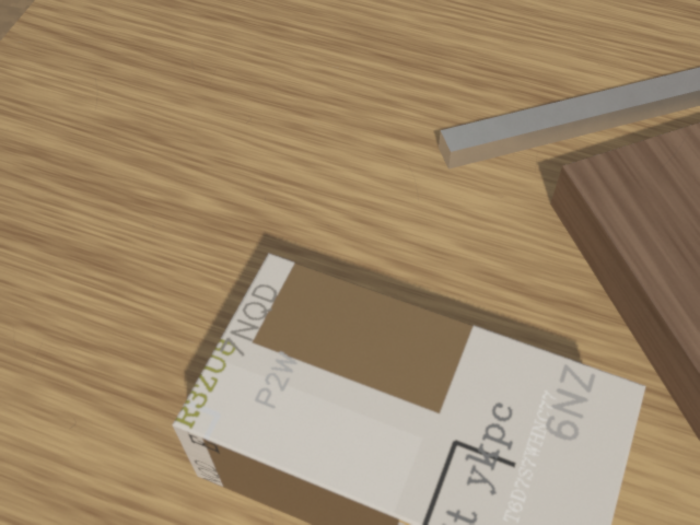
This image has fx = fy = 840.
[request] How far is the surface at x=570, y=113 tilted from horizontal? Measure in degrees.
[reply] Approximately 0 deg
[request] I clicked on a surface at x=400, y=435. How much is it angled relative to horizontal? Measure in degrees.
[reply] Approximately 0 deg
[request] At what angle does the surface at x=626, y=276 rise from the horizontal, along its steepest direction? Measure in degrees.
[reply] Approximately 90 deg
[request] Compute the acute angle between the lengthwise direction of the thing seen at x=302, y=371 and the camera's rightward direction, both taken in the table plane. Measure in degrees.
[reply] Approximately 23 deg
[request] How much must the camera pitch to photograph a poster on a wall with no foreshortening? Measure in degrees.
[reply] Approximately 57 deg
